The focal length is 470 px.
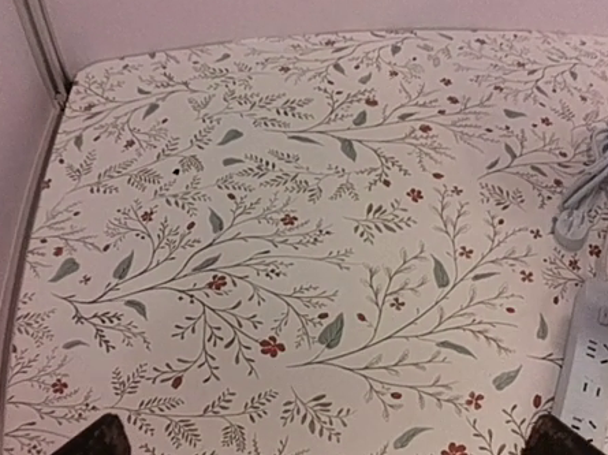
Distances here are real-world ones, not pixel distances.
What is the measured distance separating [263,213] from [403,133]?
191mm

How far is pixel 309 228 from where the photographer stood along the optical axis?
0.43 metres

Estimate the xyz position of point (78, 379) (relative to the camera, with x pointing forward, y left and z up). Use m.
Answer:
(0.337, 0.184, -0.124)

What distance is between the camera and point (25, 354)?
13.64 inches

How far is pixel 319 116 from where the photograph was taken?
1.720ft

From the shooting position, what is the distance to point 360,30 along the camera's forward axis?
648 mm

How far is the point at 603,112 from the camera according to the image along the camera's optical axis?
1.796ft

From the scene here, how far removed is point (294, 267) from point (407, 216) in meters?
0.12

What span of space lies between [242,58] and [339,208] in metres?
0.29

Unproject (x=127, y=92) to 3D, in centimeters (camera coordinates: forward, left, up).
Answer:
(56.0, 23.1, 17.3)

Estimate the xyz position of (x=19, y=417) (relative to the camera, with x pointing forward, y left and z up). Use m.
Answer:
(0.313, 0.233, -0.156)

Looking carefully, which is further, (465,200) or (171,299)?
(465,200)

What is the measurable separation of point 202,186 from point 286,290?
0.480 ft

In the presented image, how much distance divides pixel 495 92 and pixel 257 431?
19.65 inches

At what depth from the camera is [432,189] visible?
0.46 m

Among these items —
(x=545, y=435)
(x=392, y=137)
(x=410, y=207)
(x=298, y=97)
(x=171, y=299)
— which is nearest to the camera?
(x=545, y=435)

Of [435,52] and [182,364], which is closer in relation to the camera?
[182,364]

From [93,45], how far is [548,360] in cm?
67.5

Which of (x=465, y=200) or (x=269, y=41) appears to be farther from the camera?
(x=269, y=41)

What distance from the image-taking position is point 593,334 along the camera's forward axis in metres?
0.33

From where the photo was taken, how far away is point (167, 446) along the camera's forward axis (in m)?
0.31

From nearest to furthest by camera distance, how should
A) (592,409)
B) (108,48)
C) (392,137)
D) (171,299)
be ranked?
(592,409) < (171,299) < (392,137) < (108,48)

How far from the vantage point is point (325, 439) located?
1.031 ft
